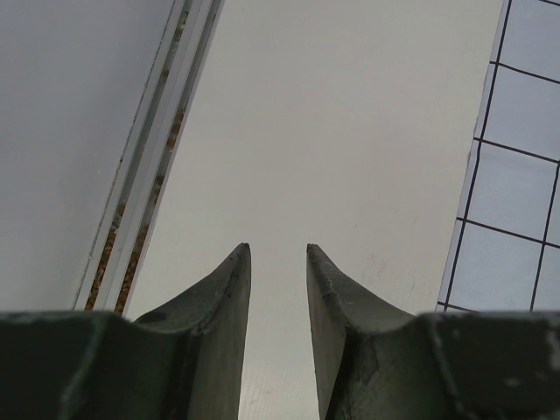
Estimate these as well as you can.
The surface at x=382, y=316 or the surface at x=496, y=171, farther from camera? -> Seen from the camera, of the surface at x=382, y=316 and the surface at x=496, y=171 the further one is the surface at x=496, y=171.
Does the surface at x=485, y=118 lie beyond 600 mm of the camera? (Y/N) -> N.
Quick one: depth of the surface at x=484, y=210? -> Measured from the camera, the surface at x=484, y=210 is 328 mm away.
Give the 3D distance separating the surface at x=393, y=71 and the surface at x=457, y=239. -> The surface at x=393, y=71 and the surface at x=457, y=239 sit about 176 mm from each other.
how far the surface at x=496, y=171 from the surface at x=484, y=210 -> The 3D distance between the surface at x=496, y=171 and the surface at x=484, y=210 comes to 42 mm.
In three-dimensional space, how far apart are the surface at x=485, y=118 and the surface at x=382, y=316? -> The segment joining the surface at x=485, y=118 and the surface at x=382, y=316 has a length of 338 mm.
